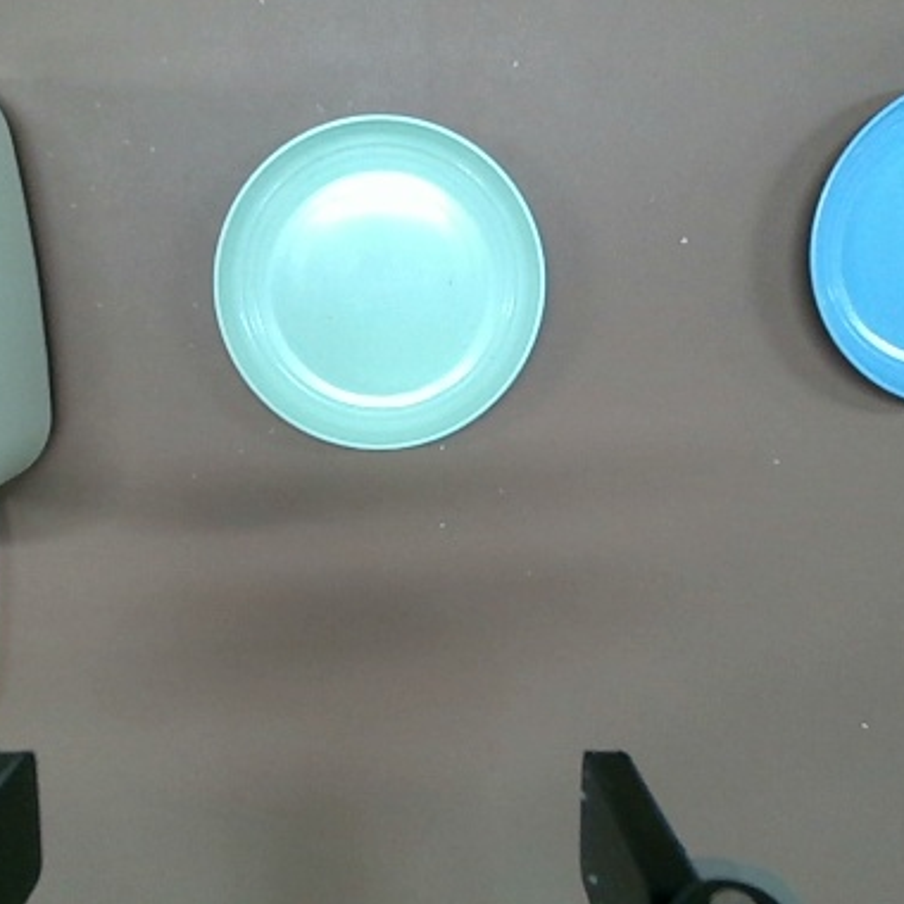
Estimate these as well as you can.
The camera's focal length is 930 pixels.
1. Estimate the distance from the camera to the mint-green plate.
0.57m
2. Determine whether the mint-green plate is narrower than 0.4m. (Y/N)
Y
